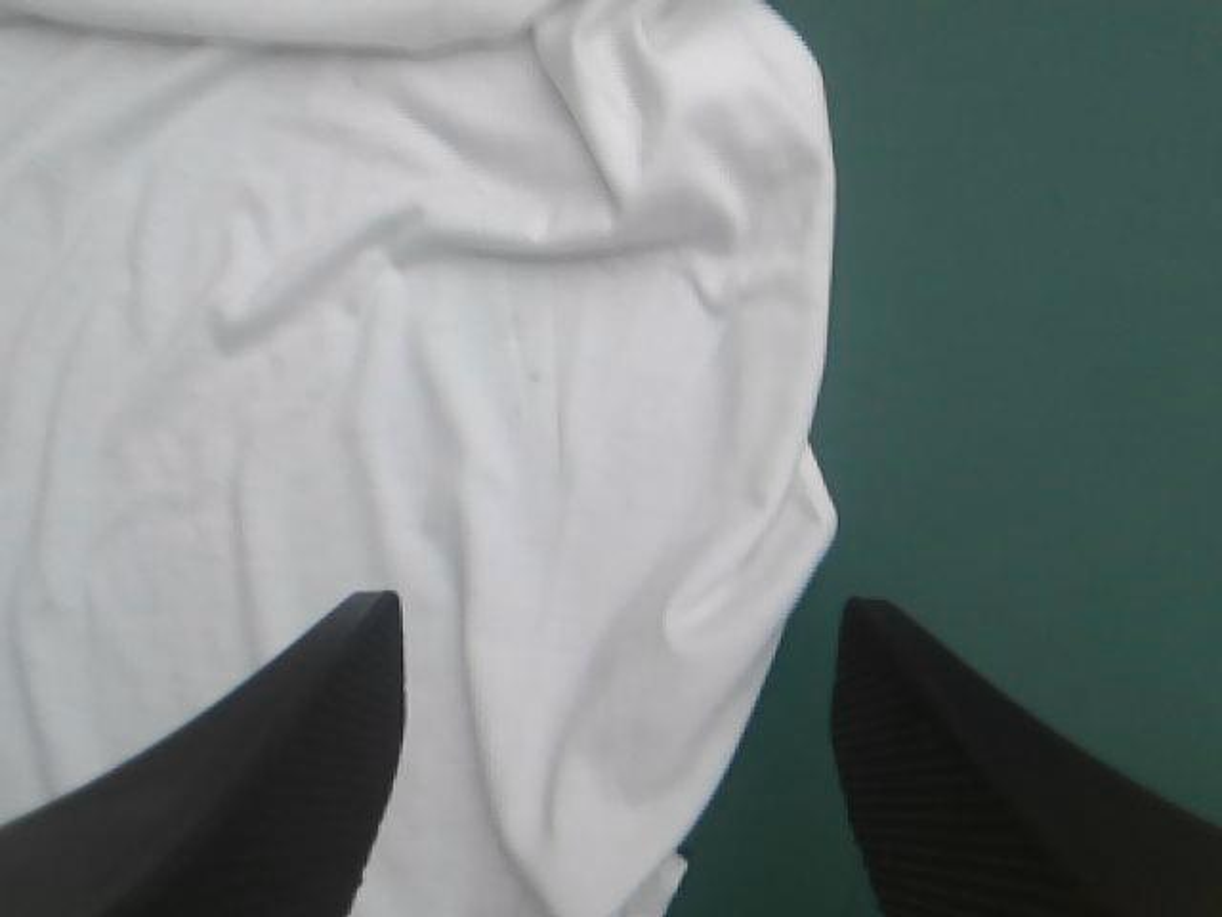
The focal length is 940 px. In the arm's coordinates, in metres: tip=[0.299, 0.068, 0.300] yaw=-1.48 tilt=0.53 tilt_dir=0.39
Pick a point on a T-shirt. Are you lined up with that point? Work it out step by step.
T-shirt: pixel (382, 383)
Where the gripper would land: (710, 592)
Error right in the image ≈ -0.127 m
Error up in the image ≈ 0.077 m
Image right, in the arm's axes = (cos(yaw), sin(yaw)) = (cos(-1.48), sin(-1.48)) = (0.091, -0.996)
Image up, in the arm's axes = (-sin(yaw), cos(yaw)) = (0.996, 0.091)
Move = error right × image right + error up × image up = -0.127 × (0.091, -0.996) + 0.077 × (0.996, 0.091) = (0.065, 0.133) m
Target = tip + move = (0.299, 0.068) + (0.065, 0.133) = (0.364, 0.201) m
Length of the move = √(0.065² + 0.133²) = 0.148 m
Lined up (within 0.02 m)? 0.148 ≥ 0.02, so no
